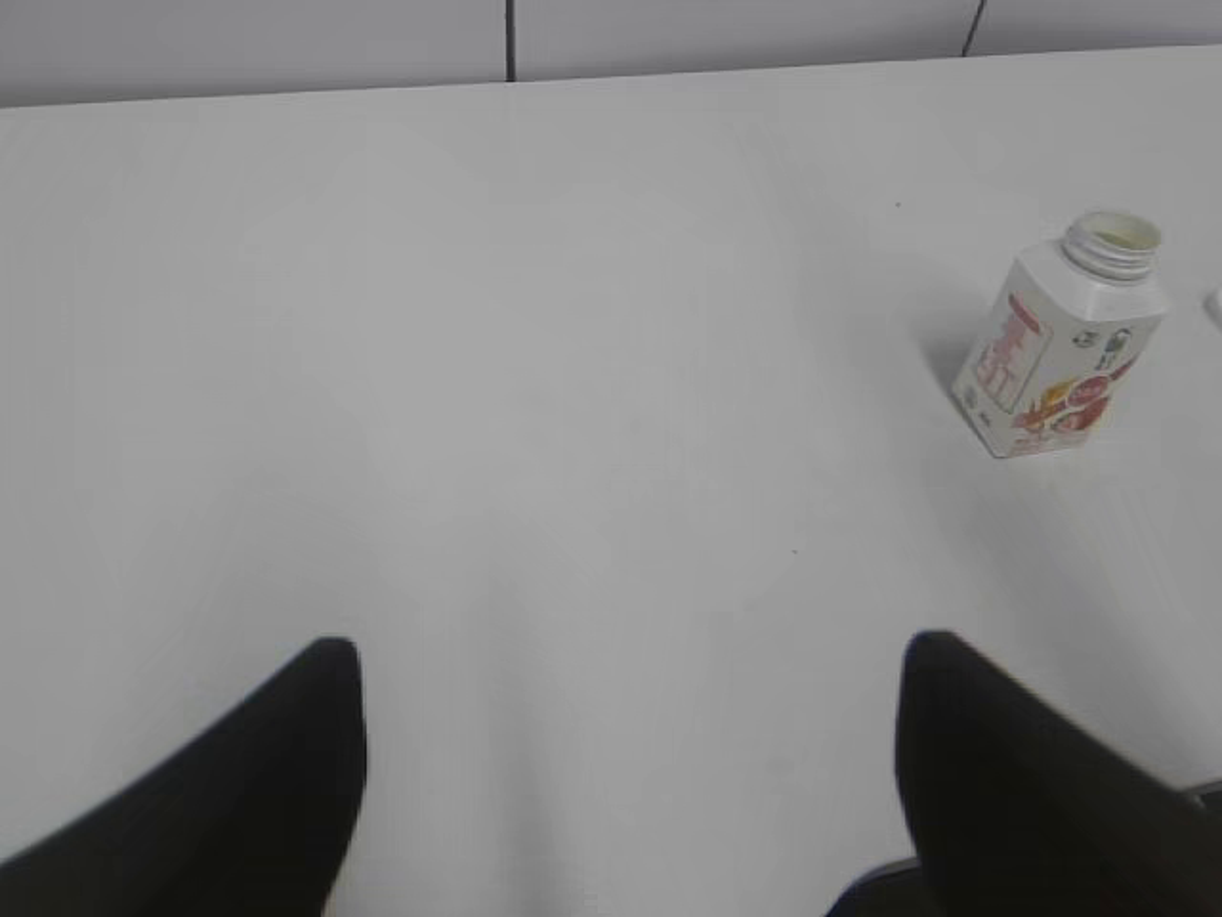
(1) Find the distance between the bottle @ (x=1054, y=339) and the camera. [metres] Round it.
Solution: Approx. 0.42 metres.
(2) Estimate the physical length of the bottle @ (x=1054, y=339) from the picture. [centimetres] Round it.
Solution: Approx. 12 centimetres.
